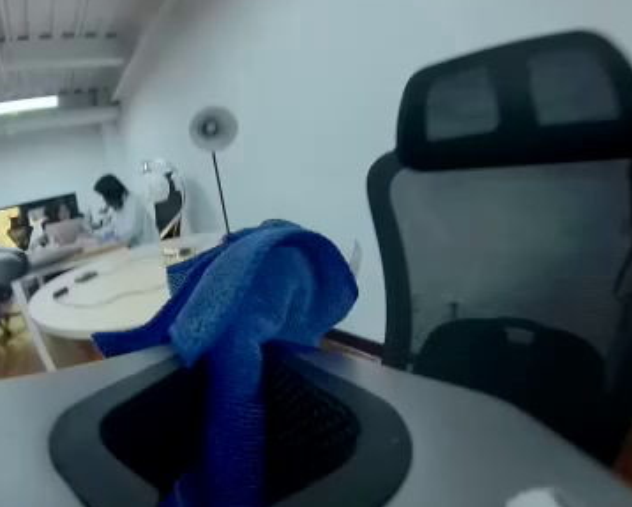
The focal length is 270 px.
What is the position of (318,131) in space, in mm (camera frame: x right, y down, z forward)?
(27, -513, 1075)

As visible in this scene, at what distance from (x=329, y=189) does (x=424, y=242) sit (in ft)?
2.699

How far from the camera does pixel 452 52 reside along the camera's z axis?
684mm

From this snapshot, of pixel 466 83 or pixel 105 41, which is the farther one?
pixel 105 41

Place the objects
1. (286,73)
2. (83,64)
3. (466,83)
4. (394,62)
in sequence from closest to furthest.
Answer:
(466,83) < (394,62) < (286,73) < (83,64)

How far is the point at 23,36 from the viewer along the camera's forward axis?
882 millimetres

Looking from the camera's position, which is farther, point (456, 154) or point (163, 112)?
point (163, 112)

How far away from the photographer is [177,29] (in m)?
1.294

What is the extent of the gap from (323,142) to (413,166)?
81.9 centimetres

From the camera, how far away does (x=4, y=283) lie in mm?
115

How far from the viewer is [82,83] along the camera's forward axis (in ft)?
6.294

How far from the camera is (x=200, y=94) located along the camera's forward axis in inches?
55.14

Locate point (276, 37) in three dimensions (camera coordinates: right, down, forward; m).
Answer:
(-0.133, -0.983, 0.987)

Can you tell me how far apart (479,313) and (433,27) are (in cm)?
86.0

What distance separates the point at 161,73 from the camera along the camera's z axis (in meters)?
1.554

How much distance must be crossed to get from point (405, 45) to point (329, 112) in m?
0.387

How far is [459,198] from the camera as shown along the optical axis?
0.324 m

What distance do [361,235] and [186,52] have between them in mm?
1639

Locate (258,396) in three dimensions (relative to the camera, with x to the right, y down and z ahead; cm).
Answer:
(-2.0, 5.6, 9.7)

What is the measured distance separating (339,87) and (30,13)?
95.99 inches

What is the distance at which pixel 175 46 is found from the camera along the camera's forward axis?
136.6 cm

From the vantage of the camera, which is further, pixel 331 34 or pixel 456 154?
pixel 331 34

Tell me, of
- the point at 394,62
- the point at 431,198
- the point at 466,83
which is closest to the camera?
the point at 466,83
